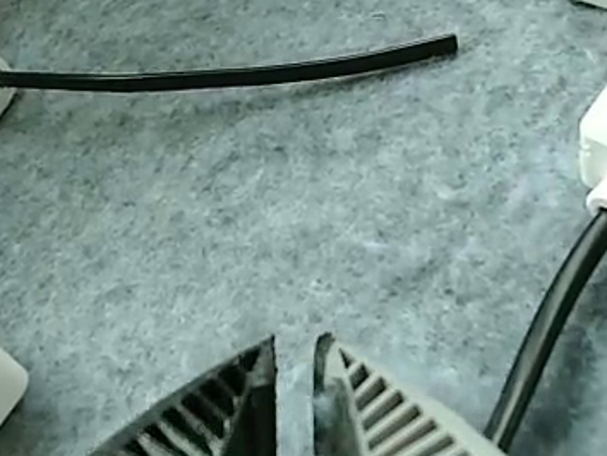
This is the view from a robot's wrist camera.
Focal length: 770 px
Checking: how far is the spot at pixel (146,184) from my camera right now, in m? It's roughly 0.196 m from the lens.
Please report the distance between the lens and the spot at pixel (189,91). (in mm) That's 214 mm.
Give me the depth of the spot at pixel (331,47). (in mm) Roughly 207 mm from the viewpoint.
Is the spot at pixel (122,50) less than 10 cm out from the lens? no
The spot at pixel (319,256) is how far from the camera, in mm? 163 mm.
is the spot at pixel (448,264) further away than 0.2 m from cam no
